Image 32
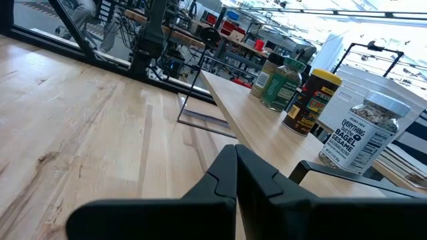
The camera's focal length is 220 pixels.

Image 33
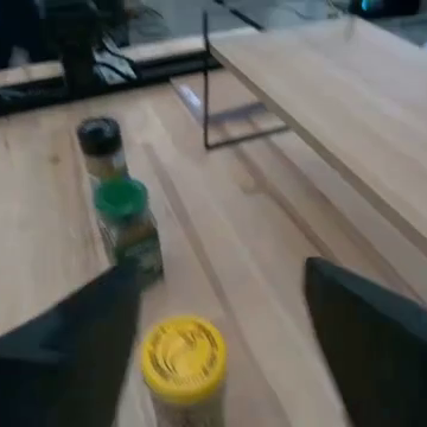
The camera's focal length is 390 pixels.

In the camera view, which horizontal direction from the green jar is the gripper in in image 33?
right

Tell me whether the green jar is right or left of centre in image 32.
right

